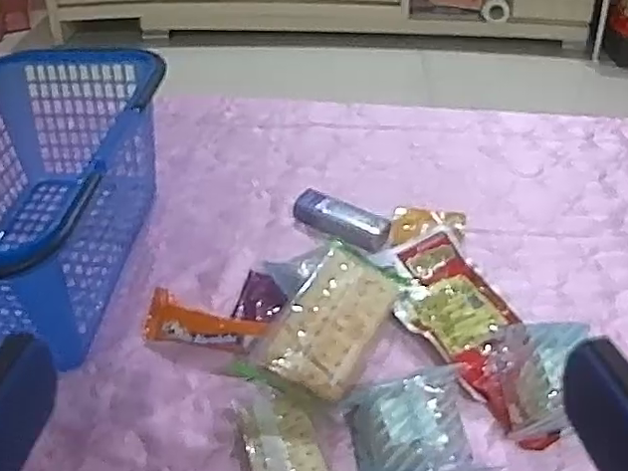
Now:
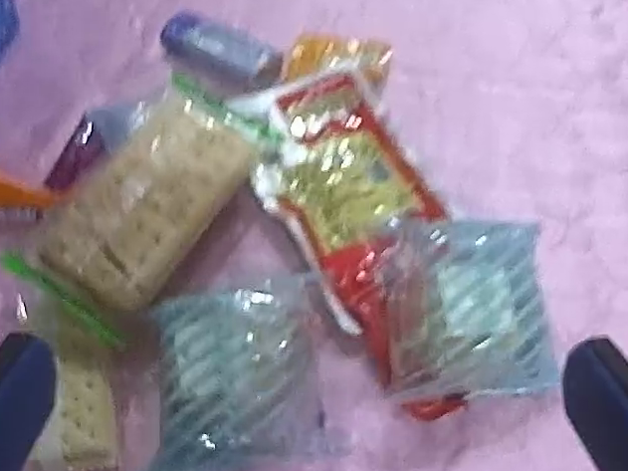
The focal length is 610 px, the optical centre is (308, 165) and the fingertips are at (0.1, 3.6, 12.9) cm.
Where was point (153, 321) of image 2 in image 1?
[347, 406]
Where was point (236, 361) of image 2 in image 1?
[424, 420]
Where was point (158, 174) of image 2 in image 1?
[338, 307]
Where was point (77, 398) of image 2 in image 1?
[301, 464]
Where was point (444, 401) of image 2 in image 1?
[547, 437]
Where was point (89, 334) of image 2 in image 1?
[300, 420]
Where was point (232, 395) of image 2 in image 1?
[426, 440]
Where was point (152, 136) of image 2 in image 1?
[328, 281]
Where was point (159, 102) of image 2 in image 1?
[324, 257]
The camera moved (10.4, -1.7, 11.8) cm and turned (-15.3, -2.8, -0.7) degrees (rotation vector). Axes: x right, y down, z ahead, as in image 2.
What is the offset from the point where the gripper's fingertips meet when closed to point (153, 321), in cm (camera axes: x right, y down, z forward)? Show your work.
In image 1: (347, 406)
Lens distortion: noticeable, but triangulation still works here
With the camera's turn undone = (347, 406) rotated by (15.3, 2.8, 0.7) degrees = (372, 233)
Parallax in x = 372 - 153 = 219 px
Pixels from centre = 372 - 308 = 64 px
Depth = (focal length * move right - pixels from centre * move ahead) / parallax = (610 * 10.4 - 64 * 11.8) / 219 = (6344 - 755.2) / 219 = 5588.8 / 219 = 25.5 cm
Right of the camera: about -6.8 cm
Down from the camera: about 6.8 cm
Offset = (right, down, depth) - fingertips = (-6.8, 6.8, 25.5) - (0.1, 3.6, 12.9) = (-6.9, 3.2, 12.6) cm
Between the fingers? no
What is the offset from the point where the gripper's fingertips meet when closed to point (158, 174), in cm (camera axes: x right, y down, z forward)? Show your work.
In image 1: (338, 307)
Lens distortion: small
With the camera's turn undone = (338, 307) rotated by (15.3, 2.8, 0.7) degrees = (366, 142)
Parallax in x = 366 - 158 = 208 px
Pixels from centre = 366 - 308 = 58 px
Depth = (focal length * move right - pixels from centre * move ahead) / parallax = (610 * 10.4 - 58 * 11.8) / 208 = (6344 - 684.4) / 208 = 5659.6 / 208 = 27.2 cm
Right of the camera = (x - centre x) * depth / focal length = (158 - 308) * 27.2 / 610 = -6.7 cm
Down from the camera = (y - centre y) * depth / focal length = (174 - 165) * 27.2 / 610 = 0.4 cm
Offset = (right, down, depth) - fingertips = (-6.7, 0.4, 27.2) - (0.1, 3.6, 12.9) = (-6.8, -3.2, 14.3) cm
Between the fingers? no
